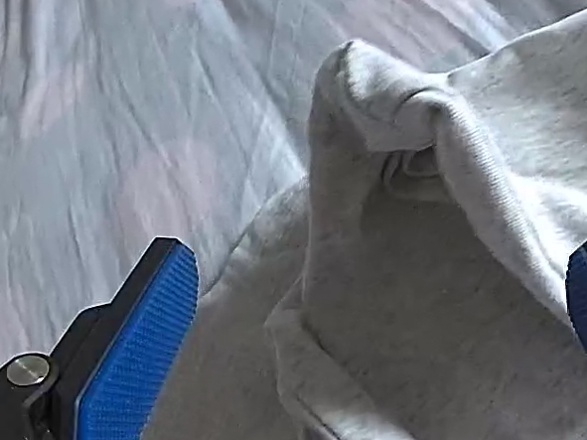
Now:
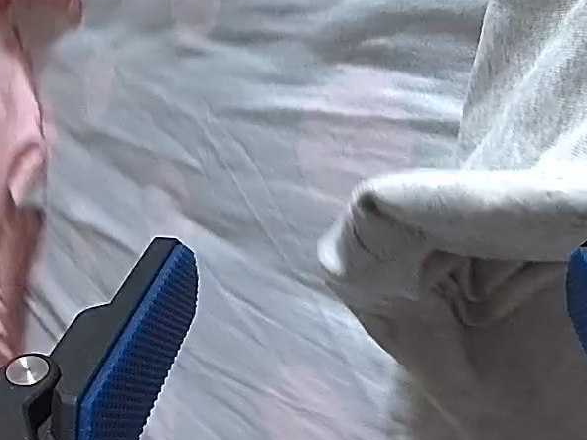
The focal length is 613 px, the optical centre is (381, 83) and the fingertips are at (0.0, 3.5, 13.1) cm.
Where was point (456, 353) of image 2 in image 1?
[356, 205]
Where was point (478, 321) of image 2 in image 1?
[396, 190]
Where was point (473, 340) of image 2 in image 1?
[378, 203]
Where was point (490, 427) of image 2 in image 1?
[334, 278]
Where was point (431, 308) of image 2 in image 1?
[370, 160]
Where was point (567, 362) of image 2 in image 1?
[439, 275]
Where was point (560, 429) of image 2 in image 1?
[389, 327]
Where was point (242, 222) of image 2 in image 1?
[260, 14]
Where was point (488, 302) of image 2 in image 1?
[417, 180]
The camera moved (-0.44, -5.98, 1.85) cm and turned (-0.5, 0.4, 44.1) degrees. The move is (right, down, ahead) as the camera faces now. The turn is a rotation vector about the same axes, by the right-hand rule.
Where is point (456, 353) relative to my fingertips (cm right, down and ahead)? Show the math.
In image 1: (356, 205)
Lens distortion: too large to triangulate
Depth ≈ 19.3 cm
Right of the camera ≈ 2.6 cm
Down from the camera ≈ 9.2 cm
Offset = (right, down, depth) − fingertips = (2.6, 9.2, 19.3) − (0.0, 3.5, 13.1) = (2.6, 5.7, 6.2) cm
Between the fingers? no
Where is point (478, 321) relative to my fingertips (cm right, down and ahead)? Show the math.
In image 1: (396, 190)
Lens distortion: too large to triangulate
Depth ≈ 19.3 cm
Right of the camera ≈ 3.3 cm
Down from the camera ≈ 8.0 cm
Offset = (right, down, depth) − fingertips = (3.3, 8.0, 19.3) − (0.0, 3.5, 13.1) = (3.3, 4.5, 6.2) cm
Between the fingers? no
